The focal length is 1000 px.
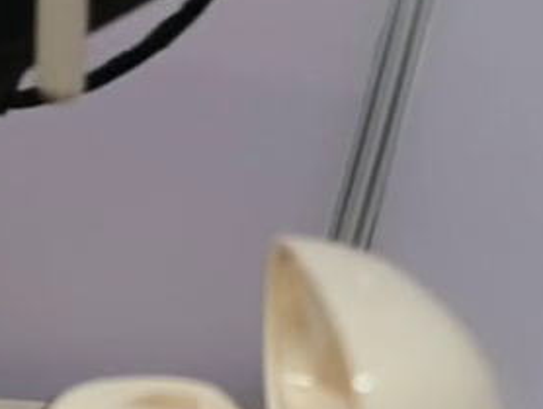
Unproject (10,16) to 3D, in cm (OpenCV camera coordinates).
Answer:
(-3.7, -2.7, 13.7)

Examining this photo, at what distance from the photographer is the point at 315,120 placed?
3.223 ft

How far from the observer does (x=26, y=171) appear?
2.755ft

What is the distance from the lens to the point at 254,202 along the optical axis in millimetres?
973

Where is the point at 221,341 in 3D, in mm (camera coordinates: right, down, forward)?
(-49, 137, 1001)

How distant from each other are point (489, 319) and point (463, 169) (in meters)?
0.142

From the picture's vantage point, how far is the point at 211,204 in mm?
947

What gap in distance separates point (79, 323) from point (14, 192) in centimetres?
14.6

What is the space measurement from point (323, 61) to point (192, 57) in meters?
0.145

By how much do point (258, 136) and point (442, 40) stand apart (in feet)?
0.664

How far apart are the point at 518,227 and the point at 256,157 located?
256mm

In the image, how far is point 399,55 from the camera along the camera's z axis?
38.85 inches

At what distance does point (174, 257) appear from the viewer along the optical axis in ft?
3.095

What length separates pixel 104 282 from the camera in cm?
91.2

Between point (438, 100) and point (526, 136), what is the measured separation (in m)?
0.124

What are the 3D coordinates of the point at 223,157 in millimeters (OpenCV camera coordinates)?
(-45, -44, 938)

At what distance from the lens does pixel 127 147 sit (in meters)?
0.883

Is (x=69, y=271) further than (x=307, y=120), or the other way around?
(x=307, y=120)

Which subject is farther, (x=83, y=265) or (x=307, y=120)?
(x=307, y=120)

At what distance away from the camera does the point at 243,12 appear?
90.4cm
